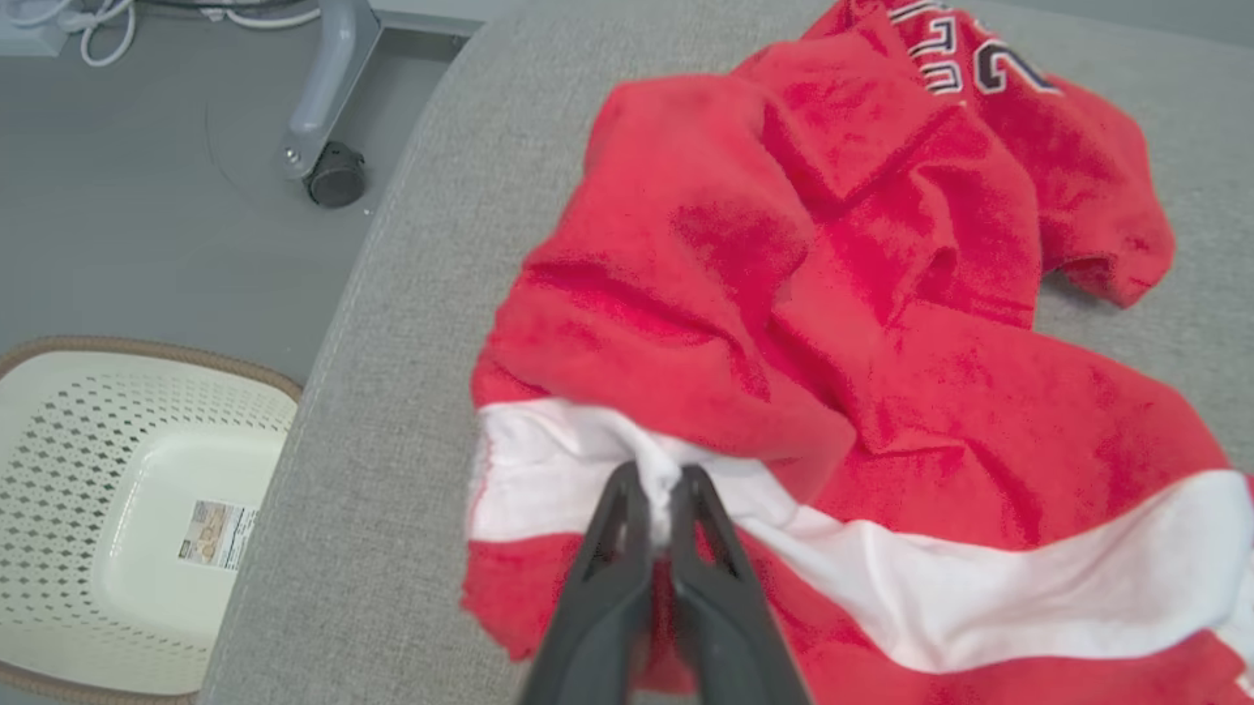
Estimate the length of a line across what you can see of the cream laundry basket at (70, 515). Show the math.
True size ≈ 24.5 cm
Opposite edges: (13, 684), (129, 344)
Size in pixels = √((129 − 13)² + (684 − 344)²) = 359 px
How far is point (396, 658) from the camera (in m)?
0.192
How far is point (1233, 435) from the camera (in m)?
0.188
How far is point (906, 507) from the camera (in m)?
0.163
